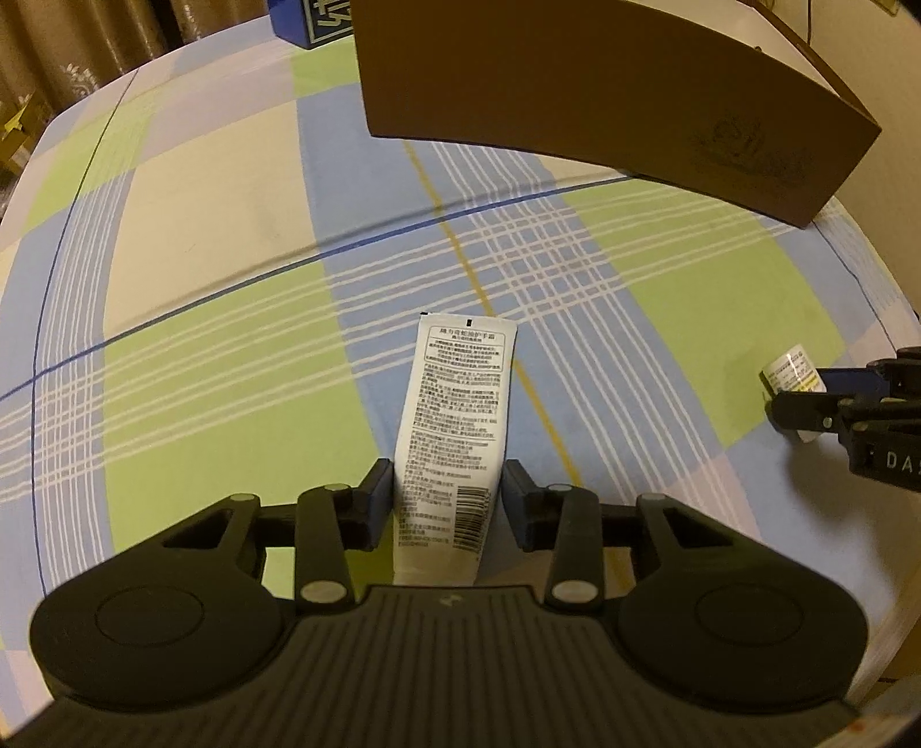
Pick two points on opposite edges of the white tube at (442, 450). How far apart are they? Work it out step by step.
Physical span ≈ 4.0 cm
Opposite edges: (396, 446), (503, 456)
Span in pixels = √((503 − 396)² + (456 − 446)²) = 107 px
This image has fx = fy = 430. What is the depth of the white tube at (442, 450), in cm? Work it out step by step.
Depth = focal length × physical span / span in pixels = 430 × 4.0 / 107 = 16.1 cm
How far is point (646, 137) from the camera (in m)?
0.218
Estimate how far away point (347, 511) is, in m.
0.104
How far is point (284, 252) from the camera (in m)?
0.217
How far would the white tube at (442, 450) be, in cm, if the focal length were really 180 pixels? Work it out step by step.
Depth = focal length × physical span / span in pixels = 180 × 4.0 / 107 = 6.7 cm
